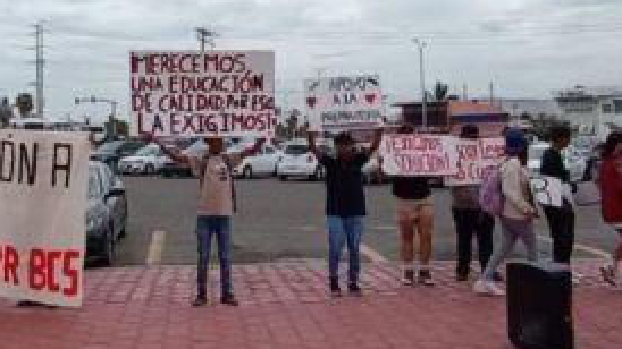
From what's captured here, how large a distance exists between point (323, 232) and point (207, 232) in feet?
24.2

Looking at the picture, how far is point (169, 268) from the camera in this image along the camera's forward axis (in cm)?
1111

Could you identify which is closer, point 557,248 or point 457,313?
point 457,313

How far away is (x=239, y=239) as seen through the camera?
48.4ft

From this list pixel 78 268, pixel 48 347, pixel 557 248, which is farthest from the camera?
pixel 557 248

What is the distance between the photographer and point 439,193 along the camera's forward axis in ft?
91.8

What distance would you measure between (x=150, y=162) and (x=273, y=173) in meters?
7.52

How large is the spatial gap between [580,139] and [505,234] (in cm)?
3339

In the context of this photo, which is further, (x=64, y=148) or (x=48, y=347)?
(x=64, y=148)

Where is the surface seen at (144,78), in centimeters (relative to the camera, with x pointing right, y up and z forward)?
(-172, 99, 922)

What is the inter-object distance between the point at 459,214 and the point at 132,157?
34484mm

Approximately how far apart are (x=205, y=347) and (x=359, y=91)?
5.20 metres

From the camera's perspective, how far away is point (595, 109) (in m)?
62.7

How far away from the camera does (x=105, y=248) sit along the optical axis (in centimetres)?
1132

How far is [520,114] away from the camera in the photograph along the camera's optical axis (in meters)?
66.6

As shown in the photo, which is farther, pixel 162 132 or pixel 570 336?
pixel 162 132

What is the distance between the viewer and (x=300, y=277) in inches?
406

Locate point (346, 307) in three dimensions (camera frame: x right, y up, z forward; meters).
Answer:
(0.30, -1.21, 8.56)

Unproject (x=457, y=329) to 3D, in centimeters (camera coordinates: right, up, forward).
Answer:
(115, -125, 770)

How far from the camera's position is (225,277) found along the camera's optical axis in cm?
859

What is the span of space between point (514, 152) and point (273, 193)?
18.0 metres

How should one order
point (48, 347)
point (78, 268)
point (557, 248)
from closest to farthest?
point (48, 347)
point (78, 268)
point (557, 248)

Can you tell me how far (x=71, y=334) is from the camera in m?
7.19
